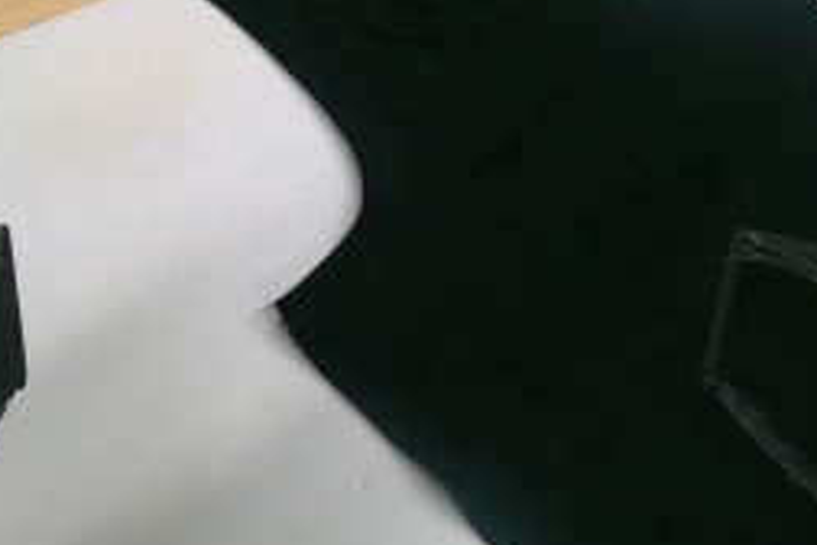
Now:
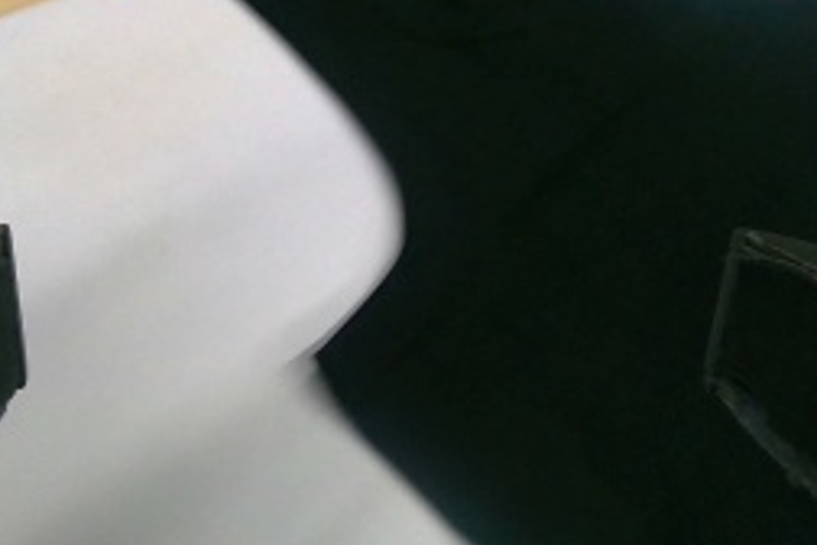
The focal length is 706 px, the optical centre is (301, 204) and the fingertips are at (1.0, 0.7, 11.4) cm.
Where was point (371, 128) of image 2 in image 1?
[335, 116]
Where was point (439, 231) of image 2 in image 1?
[392, 201]
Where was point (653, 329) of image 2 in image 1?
[590, 281]
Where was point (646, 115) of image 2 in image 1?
[593, 94]
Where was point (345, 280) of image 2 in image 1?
[309, 243]
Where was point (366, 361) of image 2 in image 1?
[322, 309]
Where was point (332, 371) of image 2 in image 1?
[291, 318]
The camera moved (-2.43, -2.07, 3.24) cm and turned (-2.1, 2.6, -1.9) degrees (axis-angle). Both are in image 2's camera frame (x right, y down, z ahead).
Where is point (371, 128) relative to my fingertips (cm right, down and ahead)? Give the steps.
Same point in image 1: (335, 116)
Lens distortion: small
Without the rotation = (335, 116) rotated by (2.1, -2.6, 1.9) degrees = (306, 90)
Disparity in x = 306 - 371 = -65 px
Pixels from centre = 306 - 301 = 5 px
Depth = (focal length * move right - pixels from centre * move ahead) / disparity = (706 * (-2.43) - 5 * 3.24) / (-65) = (-1715.58 - 16.2) / (-65) = -1731.78 / (-65) = 26.6 cm
Right of the camera = (x - centre x) * depth / focal length = (371 - 301) * 26.6 / 706 = 2.6 cm
Down from the camera = (y - centre y) * depth / focal length = (128 - 204) * 26.6 / 706 = -2.9 cm
From the fingertips = (right, down, depth) - fingertips = (2.6, -2.9, 26.6) - (1.0, 0.7, 11.4) = (1.6, -3.6, 15.2) cm
Between the fingers? no
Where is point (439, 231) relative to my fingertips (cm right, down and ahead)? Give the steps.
Same point in image 1: (392, 201)
Lens distortion: small
Without the rotation = (392, 201) rotated by (2.1, -2.6, 1.9) degrees = (360, 178)
Disparity in x = 360 - 439 = -79 px
Pixels from centre = 360 - 301 = 59 px
Depth = (focal length * move right - pixels from centre * move ahead) / disparity = (706 * (-2.43) - 59 * 3.24) / (-79) = (-1715.58 - 191.16) / (-79) = -1906.74 / (-79) = 24.1 cm
Right of the camera = (x - centre x) * depth / focal length = (439 - 301) * 24.1 / 706 = 4.7 cm
Down from the camera = (y - centre y) * depth / focal length = (231 - 204) * 24.1 / 706 = 0.9 cm
From the fingertips = (right, down, depth) - fingertips = (4.7, 0.9, 24.1) - (1.0, 0.7, 11.4) = (3.7, 0.2, 12.7) cm
Between the fingers? no
